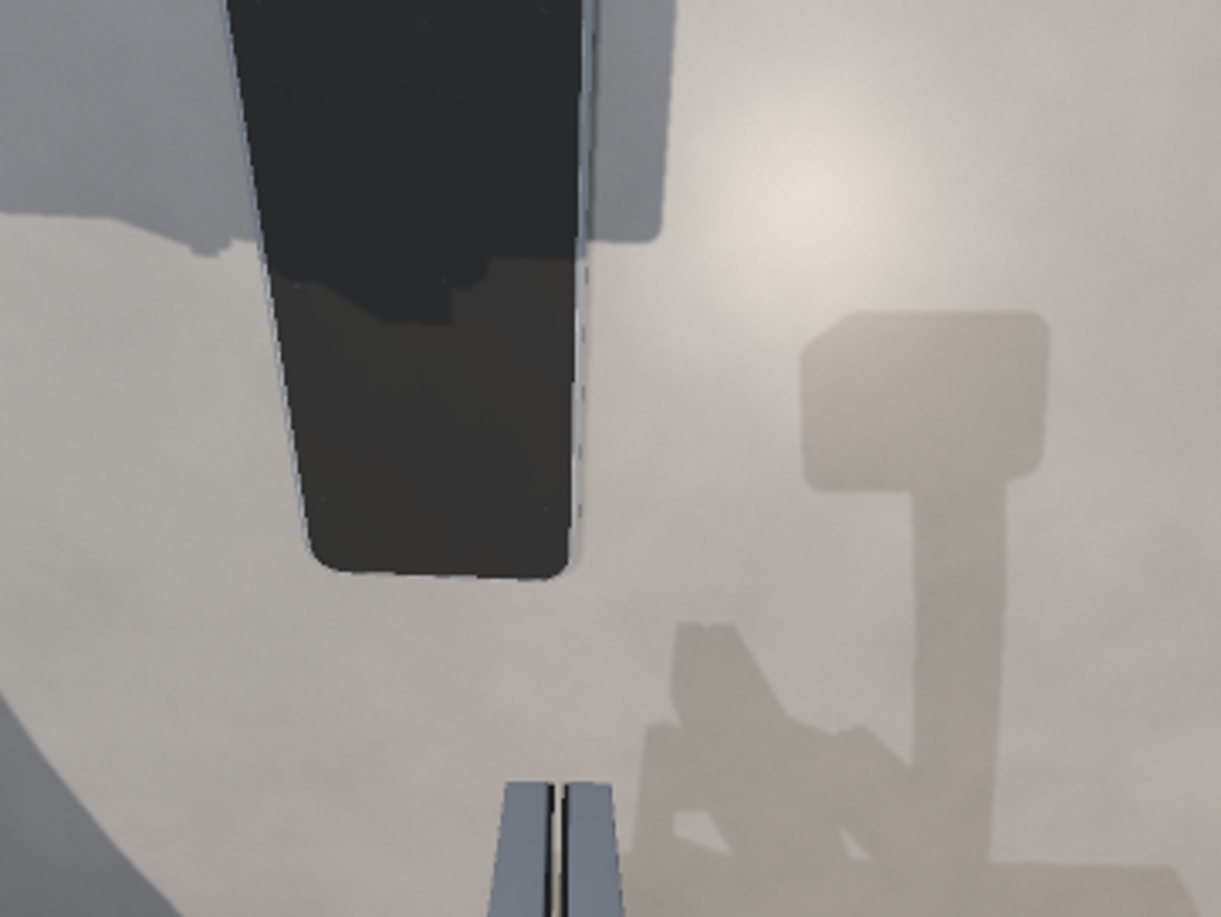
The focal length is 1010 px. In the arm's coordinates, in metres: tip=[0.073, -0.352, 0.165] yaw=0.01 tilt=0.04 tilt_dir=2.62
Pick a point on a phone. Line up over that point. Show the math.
Phone: at (421, 225)
Spot straight below the gripper: (587, 390)
Gap right in the image ~ -0.038 m
Gap up in the image ~ 0.040 m
Image right, in the arm's axes = (cos(yaw), sin(yaw)) = (cos(0.01), sin(0.01)) = (1.000, 0.010)
Image up, in the arm's axes = (-sin(yaw), cos(yaw)) = (-0.010, 1.000)
Move = gap right * image right + gap up * image up = -0.038 * (1.000, 0.010) + 0.040 * (-0.010, 1.000) = (-0.038, 0.040) m
New position = tip + move = (0.073, -0.352) + (-0.038, 0.040) = (0.035, -0.312) m
Distance to move = sqrt((-0.038)**2 + 0.040**2) = 0.055 m
Lined up already (within 0.02 m)? 0.055 >= 0.02, so no
